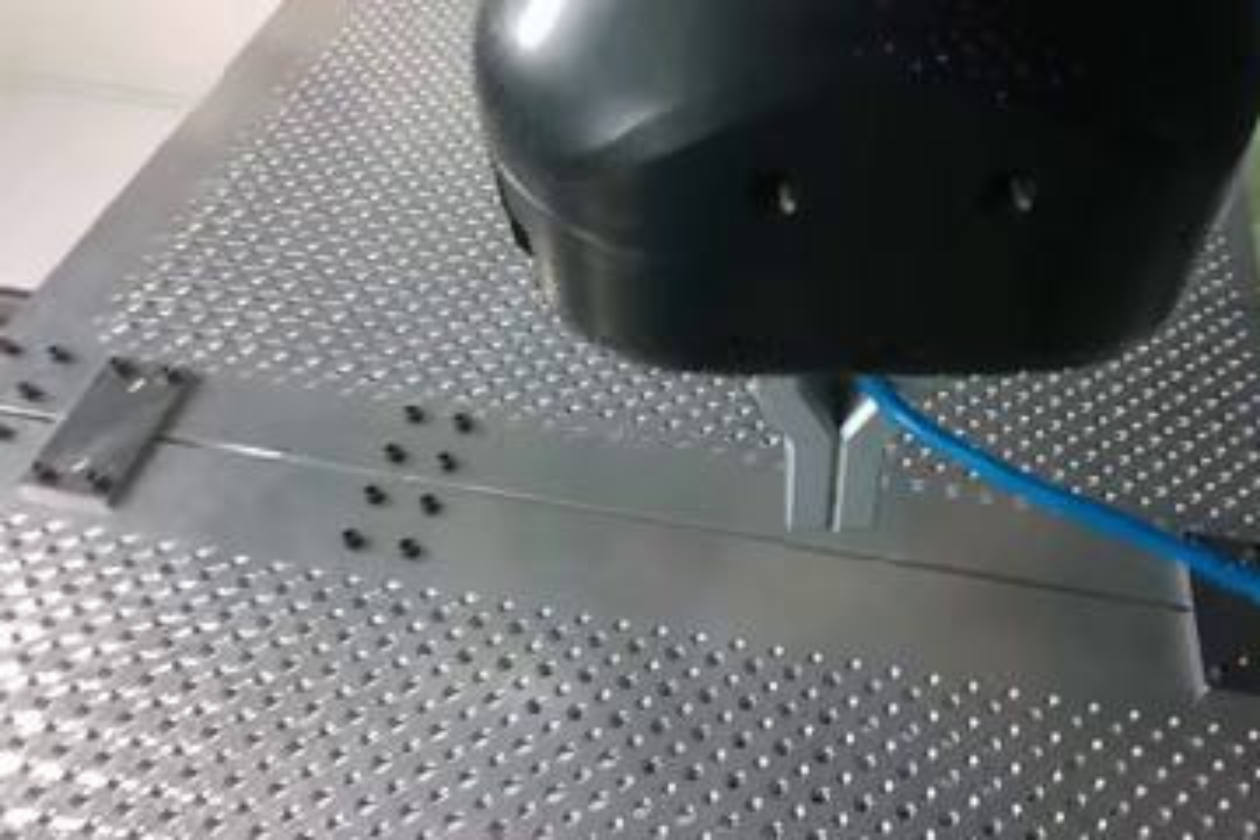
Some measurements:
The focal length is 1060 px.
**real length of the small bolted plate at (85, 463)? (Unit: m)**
Best guess, 0.098 m.

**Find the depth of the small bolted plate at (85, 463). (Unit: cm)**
I'd estimate 57.4 cm.

